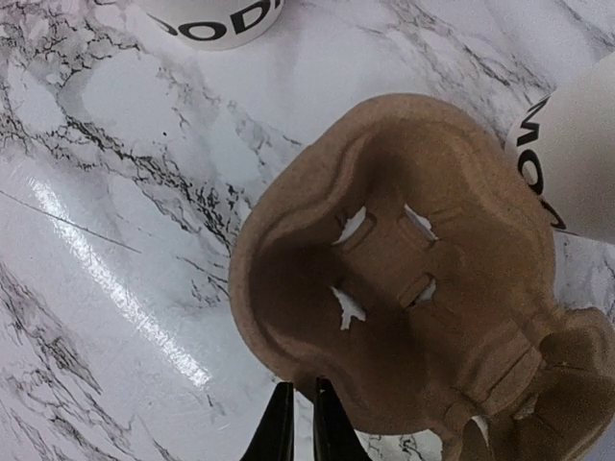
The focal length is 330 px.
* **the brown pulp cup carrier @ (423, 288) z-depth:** 0.137m
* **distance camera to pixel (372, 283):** 0.138m
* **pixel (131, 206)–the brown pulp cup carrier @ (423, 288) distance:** 0.137m
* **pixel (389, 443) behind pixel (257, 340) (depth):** 0.047m
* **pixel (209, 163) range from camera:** 0.138m
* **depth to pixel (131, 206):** 0.139m
